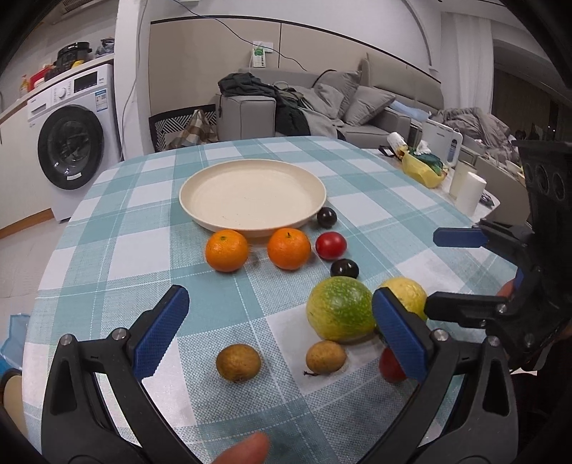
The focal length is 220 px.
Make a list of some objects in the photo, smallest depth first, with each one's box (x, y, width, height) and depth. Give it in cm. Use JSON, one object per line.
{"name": "red cherry tomato", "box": [379, 347, 28, 36], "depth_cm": 11.1}
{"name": "small brown potato", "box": [216, 344, 45, 38], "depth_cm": 11.1}
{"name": "small brown potato", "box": [306, 341, 41, 33], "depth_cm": 12.0}
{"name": "yellow lemon", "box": [379, 276, 48, 45], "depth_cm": 12.9}
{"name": "dark purple tomato", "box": [330, 258, 29, 20], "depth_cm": 18.7}
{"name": "red cherry tomato", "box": [315, 232, 32, 29], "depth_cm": 20.9}
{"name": "dark purple tomato", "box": [317, 207, 20, 21], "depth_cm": 25.7}
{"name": "beige round plate", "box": [179, 160, 147, 77], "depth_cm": 30.9}
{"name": "gray sofa", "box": [216, 68, 195, 80], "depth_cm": 94.0}
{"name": "gray pillow", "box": [315, 71, 46, 47], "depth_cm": 125.4}
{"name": "gray pillow", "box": [343, 86, 53, 40], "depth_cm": 135.2}

